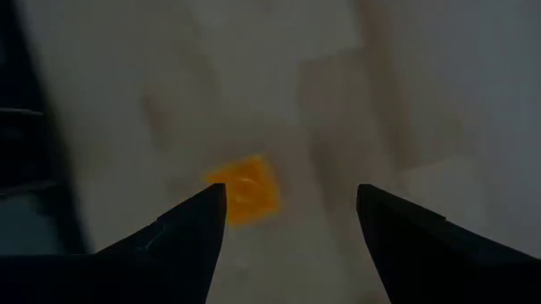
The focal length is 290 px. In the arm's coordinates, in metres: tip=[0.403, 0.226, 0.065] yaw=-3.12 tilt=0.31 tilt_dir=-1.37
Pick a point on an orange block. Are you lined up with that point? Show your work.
Orange block: pixel (242, 190)
Where the gripper would land: (291, 169)
Gap right in the picture ≈ -0.027 m
Gap up in the picture ≈ -0.008 m
Picture right, in the arm's axes = (cos(yaw), sin(yaw)) = (cos(-3.12), sin(-3.12)) = (-1.000, -0.022)
Picture up, in the arm's axes = (-sin(yaw), cos(yaw)) = (0.022, -1.000)
Move = gap right × picture right + gap up × picture up = -0.027 × (-1.000, -0.022) + (-0.008) × (0.022, -1.000) = (0.027, 0.009) m
New position = tip + move = (0.403, 0.226) + (0.027, 0.009) = (0.430, 0.235) m
Length of the move = √(0.027² + 0.009²) = 0.028 m
Lined up (within 0.02 m)? 0.028 ≥ 0.02, so no
